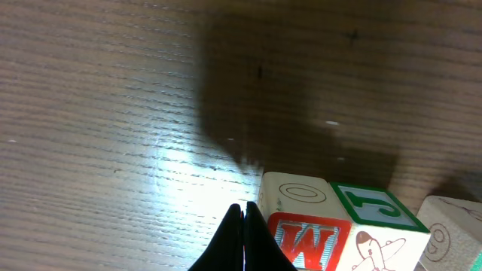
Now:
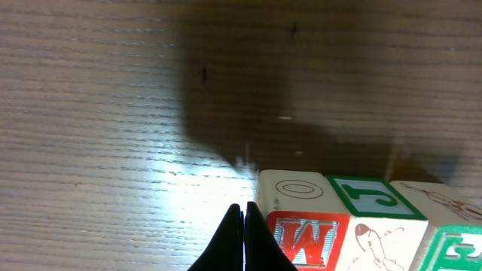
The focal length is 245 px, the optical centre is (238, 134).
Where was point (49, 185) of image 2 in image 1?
[88, 169]
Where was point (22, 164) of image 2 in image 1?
[66, 145]
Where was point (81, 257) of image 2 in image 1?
[109, 243]
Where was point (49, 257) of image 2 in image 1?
[77, 241]
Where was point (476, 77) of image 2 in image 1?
out of view
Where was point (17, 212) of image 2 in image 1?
[53, 193]
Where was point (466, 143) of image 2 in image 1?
out of view
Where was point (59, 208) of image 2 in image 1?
[94, 193]
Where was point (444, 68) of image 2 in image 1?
out of view
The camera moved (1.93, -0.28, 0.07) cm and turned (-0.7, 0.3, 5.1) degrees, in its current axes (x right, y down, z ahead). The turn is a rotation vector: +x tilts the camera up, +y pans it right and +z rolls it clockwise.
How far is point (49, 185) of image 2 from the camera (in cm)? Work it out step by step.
Match in image 1: (88, 169)
Lens distortion: small
With the camera's turn undone = (88, 169) rotated by (0.7, -0.3, -5.1) degrees = (90, 179)
Disparity in x = 90 - 49 = 41 px
Pixels from centre = 90 - 238 = -148 px
Depth = (focal length × move right - pixels from centre × move ahead) / disparity = (245 × 1.93 - (-148) × 0.07) / 41 = (472.85 - (-10.36)) / 41 = 483.21 / 41 = 11.8 cm
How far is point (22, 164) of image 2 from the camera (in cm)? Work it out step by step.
Match in image 1: (66, 145)
Lens distortion: small
With the camera's turn undone = (66, 145) rotated by (0.7, -0.3, -5.1) degrees = (66, 157)
Disparity in x = 66 - 22 = 44 px
Pixels from centre = 66 - 238 = -172 px
Depth = (focal length × move right - pixels from centre × move ahead) / disparity = (245 × 1.93 - (-172) × 0.07) / 44 = (472.85 - (-12.04)) / 44 = 484.89 / 44 = 11.0 cm
